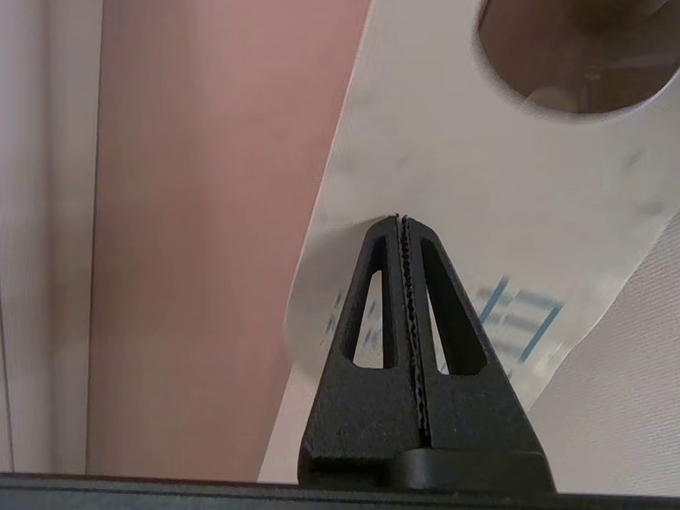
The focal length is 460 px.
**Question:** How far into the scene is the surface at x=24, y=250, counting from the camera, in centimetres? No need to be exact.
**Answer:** 42 cm

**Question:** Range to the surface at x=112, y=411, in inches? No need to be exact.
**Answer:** 24 in

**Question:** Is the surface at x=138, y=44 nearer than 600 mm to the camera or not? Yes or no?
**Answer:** Yes

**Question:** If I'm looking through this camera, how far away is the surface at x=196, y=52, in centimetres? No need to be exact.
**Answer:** 36 cm

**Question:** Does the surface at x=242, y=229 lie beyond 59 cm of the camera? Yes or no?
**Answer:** No

